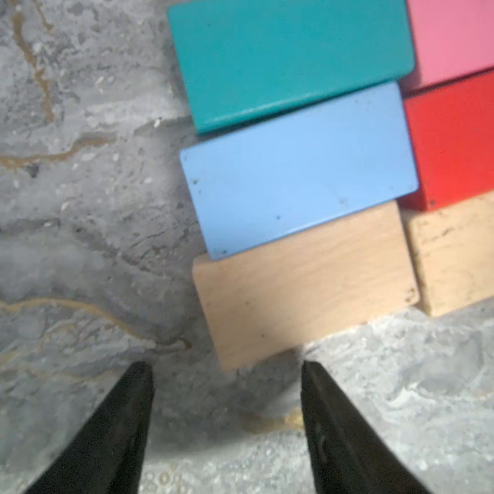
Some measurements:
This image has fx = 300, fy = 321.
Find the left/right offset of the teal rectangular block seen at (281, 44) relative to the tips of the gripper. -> Right: 0.5 inches
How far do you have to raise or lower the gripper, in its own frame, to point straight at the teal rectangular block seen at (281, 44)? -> Up: 3.5 inches
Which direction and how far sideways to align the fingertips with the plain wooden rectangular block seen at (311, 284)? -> Right: 0.9 inches
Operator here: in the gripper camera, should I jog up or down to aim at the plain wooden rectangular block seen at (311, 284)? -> Up
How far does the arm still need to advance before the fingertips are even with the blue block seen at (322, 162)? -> 0.5 inches
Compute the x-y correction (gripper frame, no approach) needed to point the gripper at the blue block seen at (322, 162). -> Right: 1.0 inches and up: 2.5 inches
